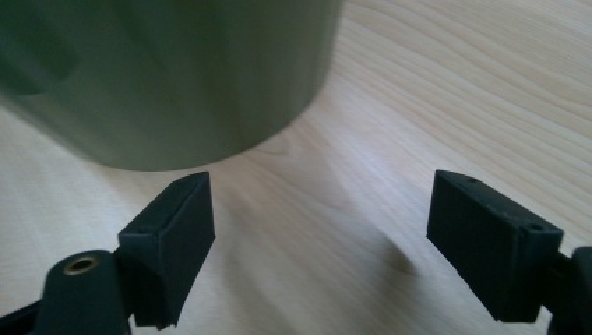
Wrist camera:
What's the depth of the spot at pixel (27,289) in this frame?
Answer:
about 10.6 centimetres
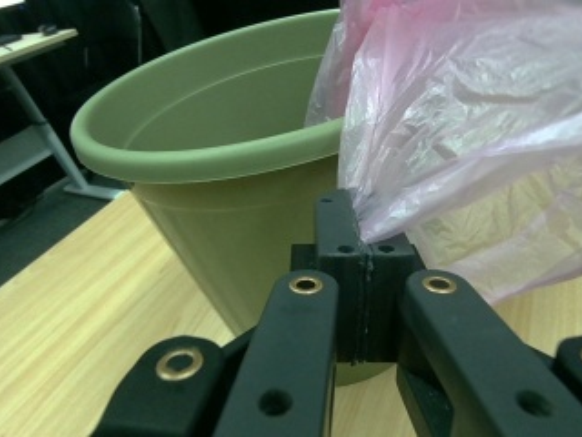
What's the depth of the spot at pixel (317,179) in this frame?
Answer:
about 15.4 centimetres
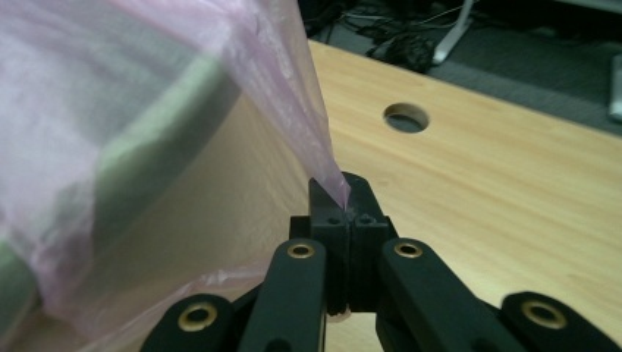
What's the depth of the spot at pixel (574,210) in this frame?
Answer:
about 27.4 centimetres
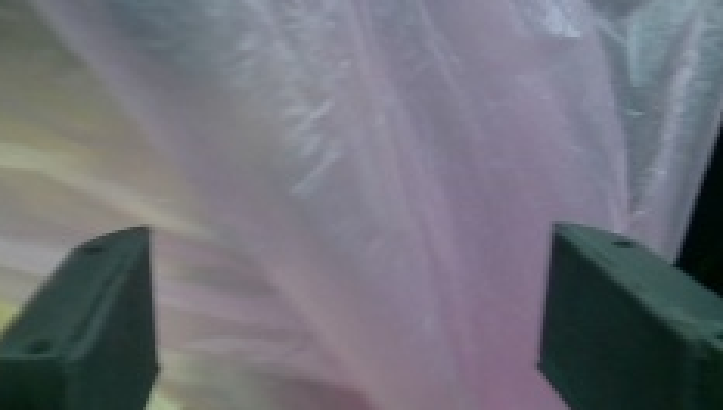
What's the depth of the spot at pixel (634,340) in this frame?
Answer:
about 8.5 centimetres
